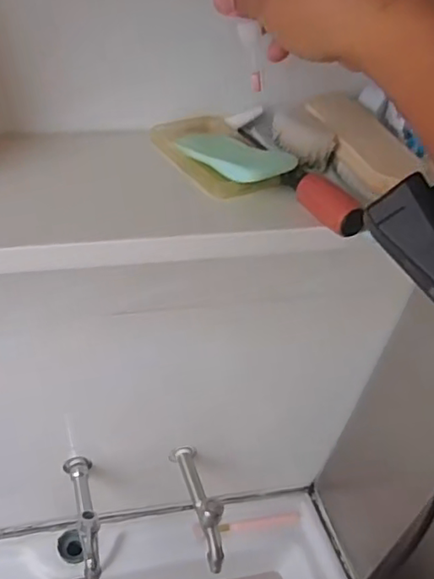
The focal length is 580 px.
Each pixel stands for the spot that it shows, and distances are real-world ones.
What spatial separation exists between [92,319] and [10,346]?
133mm

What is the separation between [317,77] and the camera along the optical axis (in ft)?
1.656

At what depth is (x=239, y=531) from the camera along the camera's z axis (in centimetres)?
94.7

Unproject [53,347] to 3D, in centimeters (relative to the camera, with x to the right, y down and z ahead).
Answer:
(-23.7, 8.5, 81.1)

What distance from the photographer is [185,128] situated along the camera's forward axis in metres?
0.511

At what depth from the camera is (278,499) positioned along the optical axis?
962 mm

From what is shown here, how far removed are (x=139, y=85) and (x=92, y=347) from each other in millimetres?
411

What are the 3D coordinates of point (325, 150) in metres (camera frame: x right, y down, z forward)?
(0.075, -0.094, 0.469)

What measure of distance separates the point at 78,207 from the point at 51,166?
37 millimetres

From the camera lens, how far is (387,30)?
33.6 cm

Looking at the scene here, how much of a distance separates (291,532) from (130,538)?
0.276m

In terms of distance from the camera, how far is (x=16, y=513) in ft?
2.668

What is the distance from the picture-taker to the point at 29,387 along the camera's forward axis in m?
0.820

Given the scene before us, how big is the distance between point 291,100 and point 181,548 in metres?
0.691

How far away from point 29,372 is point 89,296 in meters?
0.146

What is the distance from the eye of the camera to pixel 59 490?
807 millimetres

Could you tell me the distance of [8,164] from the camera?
1.570 feet

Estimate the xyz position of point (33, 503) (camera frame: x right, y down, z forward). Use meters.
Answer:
(-0.283, 0.326, 0.814)
